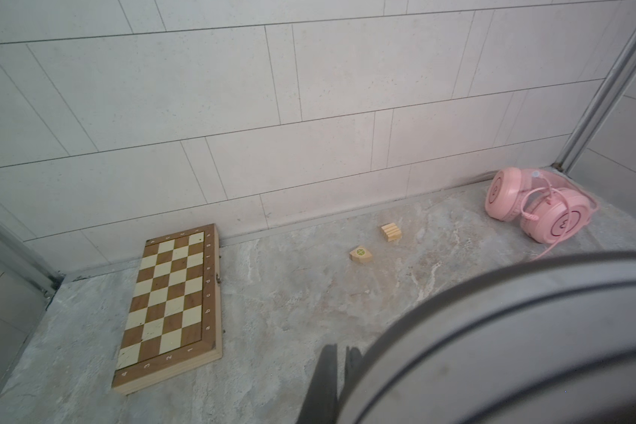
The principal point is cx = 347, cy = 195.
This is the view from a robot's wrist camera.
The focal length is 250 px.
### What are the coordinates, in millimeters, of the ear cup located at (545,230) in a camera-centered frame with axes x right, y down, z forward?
(373, 30, 449)

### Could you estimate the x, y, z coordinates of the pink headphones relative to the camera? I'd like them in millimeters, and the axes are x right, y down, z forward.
(383, -19, 425)

